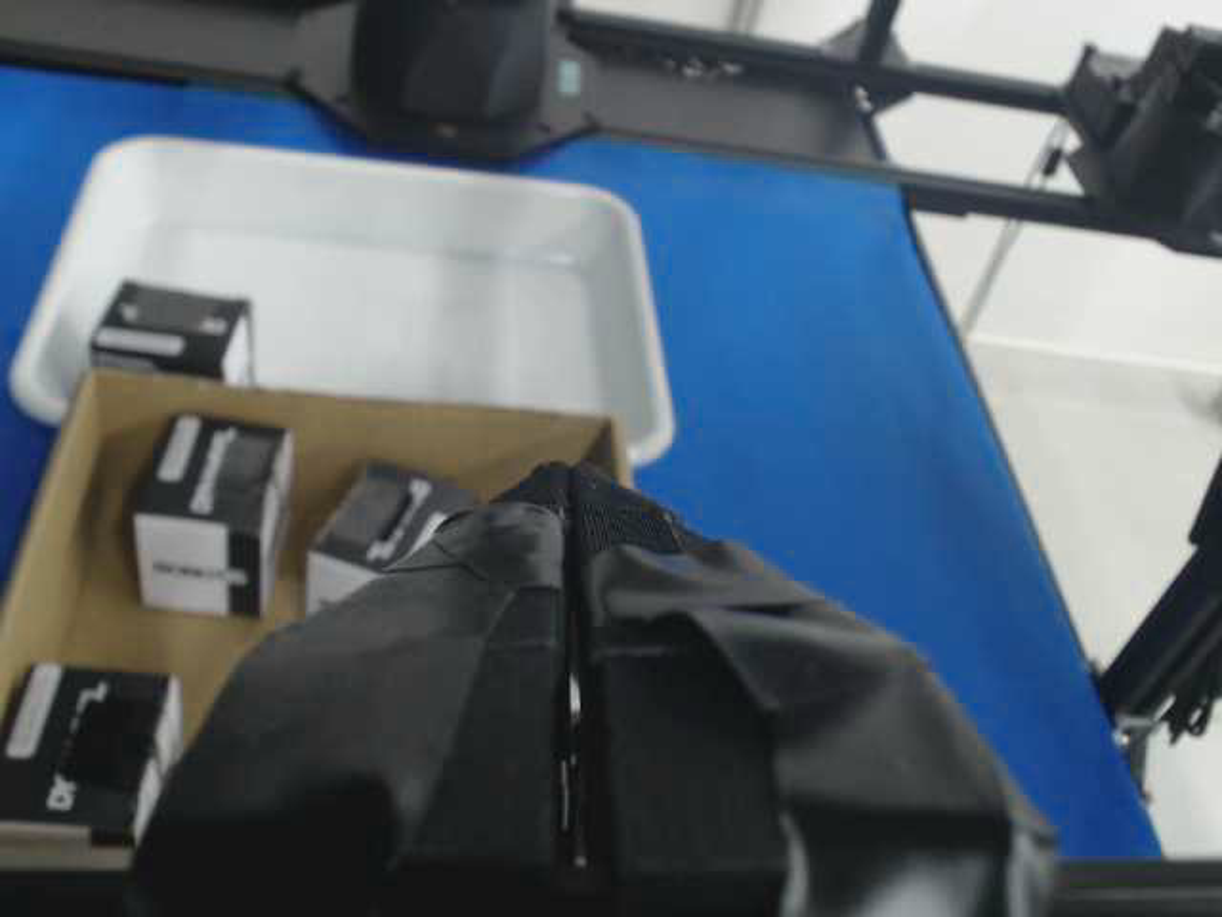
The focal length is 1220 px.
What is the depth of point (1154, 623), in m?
0.48
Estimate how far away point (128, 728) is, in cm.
37.8
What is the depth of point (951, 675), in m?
0.51
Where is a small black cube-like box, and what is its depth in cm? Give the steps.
Pixel: (210, 507)
Opposite edges: (197, 612), (221, 419)
Span in pixels = sqrt((221 - 197)^2 + (612 - 419)^2) = 194 px
Physical span ≈ 7.6 cm
Depth = focal length * physical span / span in pixels = 1220 * 7.6 / 194 = 47.8 cm
